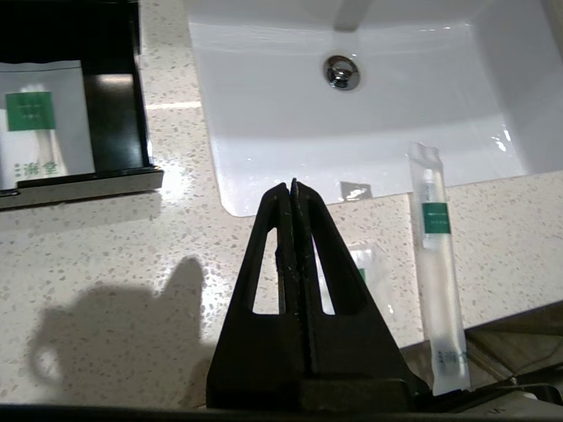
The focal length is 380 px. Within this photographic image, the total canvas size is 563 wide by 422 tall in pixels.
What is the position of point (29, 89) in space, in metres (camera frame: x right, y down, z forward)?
(-0.193, -0.092, 0.278)

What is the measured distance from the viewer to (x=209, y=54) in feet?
1.596

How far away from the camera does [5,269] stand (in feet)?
0.803

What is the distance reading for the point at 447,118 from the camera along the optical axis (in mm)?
598

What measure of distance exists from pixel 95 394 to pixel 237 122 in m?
0.348

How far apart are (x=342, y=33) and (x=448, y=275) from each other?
0.385 meters

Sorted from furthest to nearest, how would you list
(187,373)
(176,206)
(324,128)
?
1. (324,128)
2. (176,206)
3. (187,373)

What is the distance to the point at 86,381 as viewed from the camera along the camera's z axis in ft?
0.802

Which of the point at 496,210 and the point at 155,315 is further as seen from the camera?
the point at 496,210

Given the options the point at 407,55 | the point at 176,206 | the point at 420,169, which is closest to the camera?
the point at 176,206

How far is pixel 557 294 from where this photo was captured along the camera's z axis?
384 millimetres

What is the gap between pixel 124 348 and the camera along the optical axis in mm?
257

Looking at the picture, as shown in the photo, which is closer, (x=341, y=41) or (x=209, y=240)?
(x=209, y=240)

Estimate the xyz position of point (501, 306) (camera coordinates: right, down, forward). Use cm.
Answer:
(20.3, 8.8, 36.0)

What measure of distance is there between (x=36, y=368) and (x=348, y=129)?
457 mm

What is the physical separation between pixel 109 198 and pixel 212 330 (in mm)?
126

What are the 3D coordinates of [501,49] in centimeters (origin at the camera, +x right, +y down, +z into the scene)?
(31.9, -23.5, 57.1)

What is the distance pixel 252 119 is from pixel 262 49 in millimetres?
103

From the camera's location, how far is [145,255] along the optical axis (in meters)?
0.277

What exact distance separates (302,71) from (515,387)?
0.516 metres

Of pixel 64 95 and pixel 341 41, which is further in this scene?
pixel 341 41

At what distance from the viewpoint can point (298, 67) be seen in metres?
0.537

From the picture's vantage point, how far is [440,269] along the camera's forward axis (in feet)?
1.126
